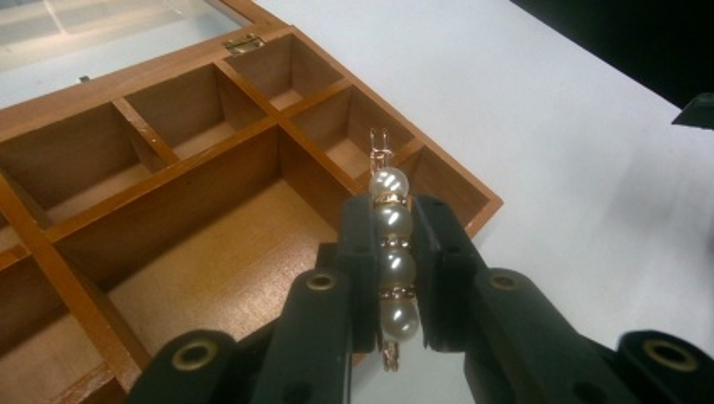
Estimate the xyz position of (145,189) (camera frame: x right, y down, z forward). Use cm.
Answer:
(-10.1, -0.6, 17.4)

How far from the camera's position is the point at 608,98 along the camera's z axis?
15.40 inches

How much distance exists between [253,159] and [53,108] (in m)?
0.103

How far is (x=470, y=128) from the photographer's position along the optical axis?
32.2 centimetres

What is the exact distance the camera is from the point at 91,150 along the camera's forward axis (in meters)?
0.207

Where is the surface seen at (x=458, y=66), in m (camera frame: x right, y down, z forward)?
(0.102, -0.137, 0.367)

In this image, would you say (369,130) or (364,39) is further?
(364,39)

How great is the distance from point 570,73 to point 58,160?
46.5 cm

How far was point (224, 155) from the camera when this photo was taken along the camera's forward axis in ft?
0.645

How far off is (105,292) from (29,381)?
0.046 metres

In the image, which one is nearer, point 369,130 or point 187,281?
point 187,281

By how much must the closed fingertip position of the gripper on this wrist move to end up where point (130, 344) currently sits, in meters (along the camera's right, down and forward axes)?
(-0.106, 0.053, 0.041)

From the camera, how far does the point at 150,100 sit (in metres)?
0.213

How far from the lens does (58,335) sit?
0.177 m

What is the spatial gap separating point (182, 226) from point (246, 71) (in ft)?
0.378

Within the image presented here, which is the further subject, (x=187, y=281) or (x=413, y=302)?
(x=187, y=281)

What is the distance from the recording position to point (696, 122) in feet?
0.823

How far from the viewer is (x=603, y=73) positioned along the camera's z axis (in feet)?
1.365

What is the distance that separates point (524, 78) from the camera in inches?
14.98

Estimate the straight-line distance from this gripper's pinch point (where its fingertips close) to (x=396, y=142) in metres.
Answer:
0.141

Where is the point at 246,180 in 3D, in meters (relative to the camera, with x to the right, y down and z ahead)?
(-0.069, -0.013, 0.227)

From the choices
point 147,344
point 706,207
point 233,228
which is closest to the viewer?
point 147,344

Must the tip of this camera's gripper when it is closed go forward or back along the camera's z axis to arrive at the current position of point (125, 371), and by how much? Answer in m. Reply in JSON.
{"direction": "forward", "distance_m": 0.021}

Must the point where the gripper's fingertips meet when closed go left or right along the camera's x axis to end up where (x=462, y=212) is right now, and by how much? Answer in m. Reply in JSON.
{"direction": "right", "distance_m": 0.059}

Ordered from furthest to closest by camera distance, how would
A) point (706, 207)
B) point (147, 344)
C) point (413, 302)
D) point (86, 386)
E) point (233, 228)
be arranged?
1. point (706, 207)
2. point (233, 228)
3. point (147, 344)
4. point (86, 386)
5. point (413, 302)

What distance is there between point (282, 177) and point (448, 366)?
0.158 metres

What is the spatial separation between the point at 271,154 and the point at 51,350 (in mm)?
148
